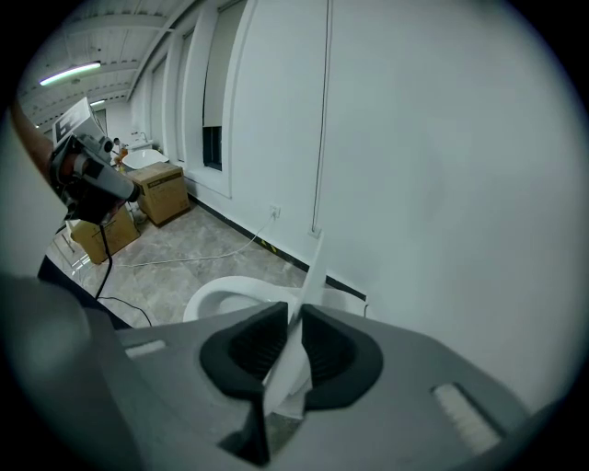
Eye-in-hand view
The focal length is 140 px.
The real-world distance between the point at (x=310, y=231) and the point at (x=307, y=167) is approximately 44.2 centimetres.
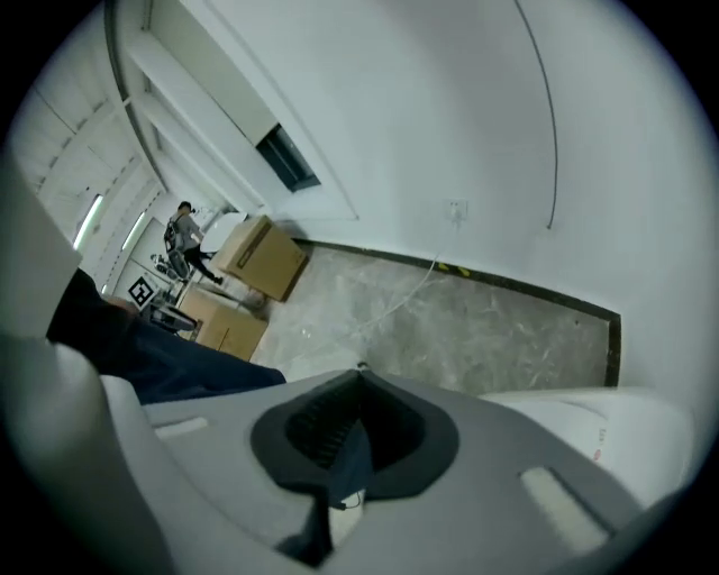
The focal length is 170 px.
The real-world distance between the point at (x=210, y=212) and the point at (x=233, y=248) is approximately 234.1 centimetres.
